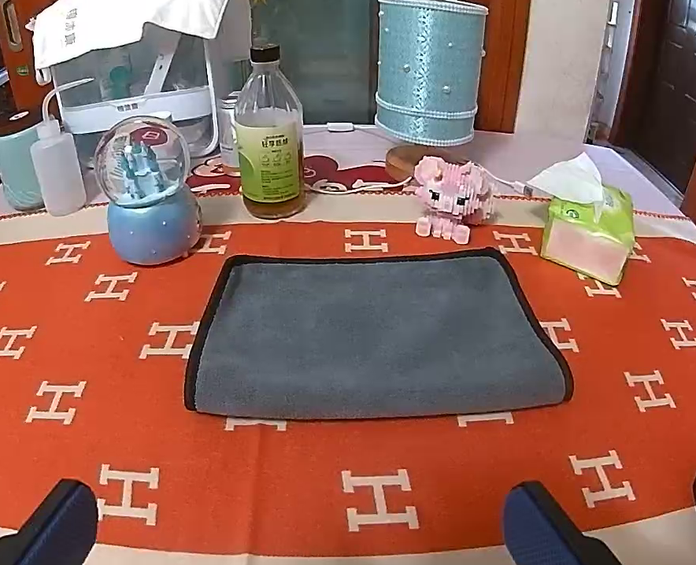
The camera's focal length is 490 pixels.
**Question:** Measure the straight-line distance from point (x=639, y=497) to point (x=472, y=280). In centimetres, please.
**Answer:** 25.1

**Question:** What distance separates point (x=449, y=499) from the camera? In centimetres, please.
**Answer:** 29.5

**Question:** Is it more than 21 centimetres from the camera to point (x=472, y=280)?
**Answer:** Yes.

